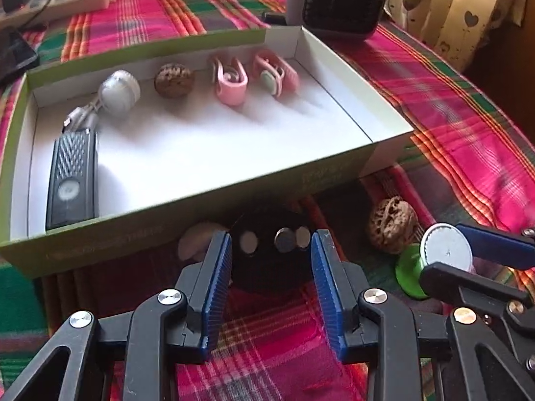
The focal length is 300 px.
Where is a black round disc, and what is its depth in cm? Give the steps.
Position in the image: (271, 259)
Edges: (270, 206), (271, 291)
Apparent span = √((271 − 270)² + (291 − 206)²) = 85 px
Physical span ≈ 3.9 cm
Depth = focal length × physical span / apparent span = 300 × 3.9 / 85 = 13.8 cm
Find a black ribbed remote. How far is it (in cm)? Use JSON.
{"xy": [72, 179], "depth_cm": 12.8}
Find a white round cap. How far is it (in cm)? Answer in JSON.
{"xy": [119, 92], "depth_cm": 18.1}
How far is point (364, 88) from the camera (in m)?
0.21
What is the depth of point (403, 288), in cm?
14.1
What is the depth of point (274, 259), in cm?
13.2
